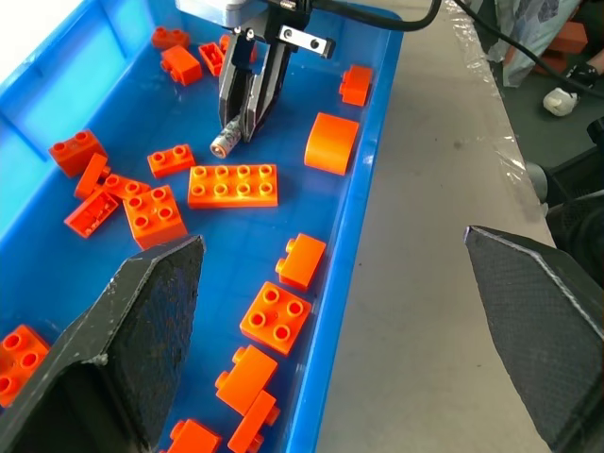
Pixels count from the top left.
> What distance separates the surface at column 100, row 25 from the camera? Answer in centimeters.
The surface at column 100, row 25 sits about 26.5 centimeters away.
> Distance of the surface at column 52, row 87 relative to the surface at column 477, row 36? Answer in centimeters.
Straight line: 36.7 centimeters.
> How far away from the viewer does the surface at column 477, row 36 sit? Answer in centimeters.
Close to 36.0 centimeters.
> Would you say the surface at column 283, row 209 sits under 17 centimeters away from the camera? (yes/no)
no
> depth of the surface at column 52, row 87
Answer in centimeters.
Close to 23.8 centimeters.
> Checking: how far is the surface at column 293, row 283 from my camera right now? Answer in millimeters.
About 216 millimeters from the camera.
